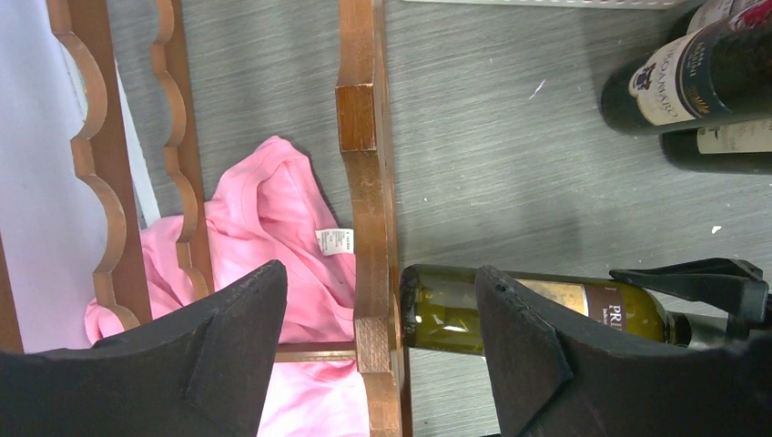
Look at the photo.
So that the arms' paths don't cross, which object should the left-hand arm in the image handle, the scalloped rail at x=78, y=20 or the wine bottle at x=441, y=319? the scalloped rail
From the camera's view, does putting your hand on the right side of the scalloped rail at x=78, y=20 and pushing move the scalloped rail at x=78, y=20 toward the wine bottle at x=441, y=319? no
